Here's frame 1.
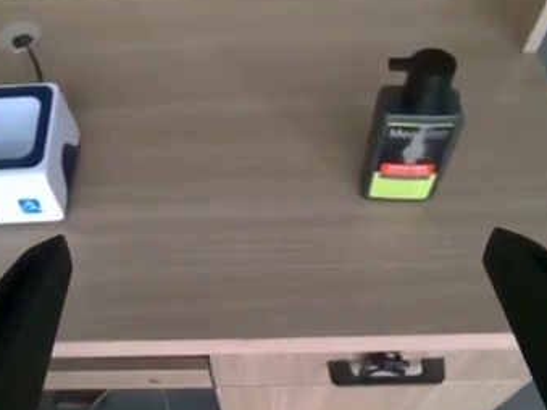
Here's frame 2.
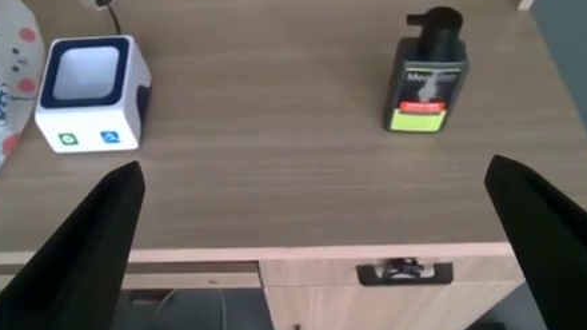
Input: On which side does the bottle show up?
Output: Right.
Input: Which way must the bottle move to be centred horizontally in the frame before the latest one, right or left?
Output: Left.
